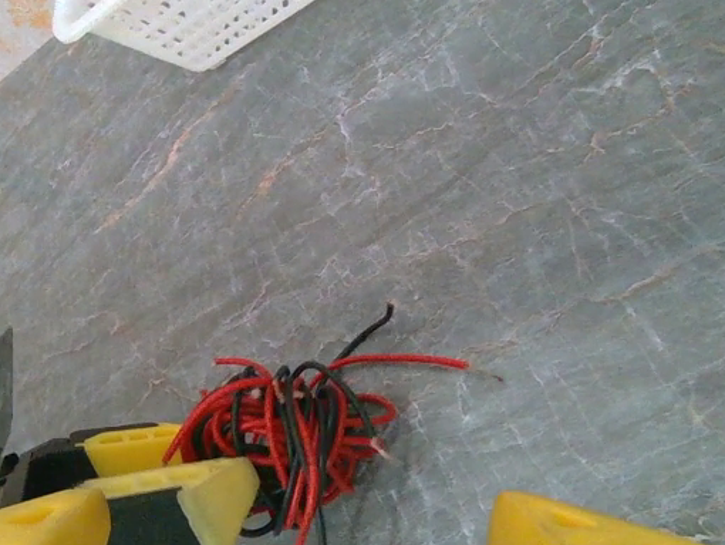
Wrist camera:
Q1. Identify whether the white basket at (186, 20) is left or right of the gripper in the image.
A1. Left, as far as I can tell.

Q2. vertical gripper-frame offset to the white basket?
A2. Offset is 8 cm up.

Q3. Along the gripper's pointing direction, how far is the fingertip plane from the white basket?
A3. Something like 34 cm.

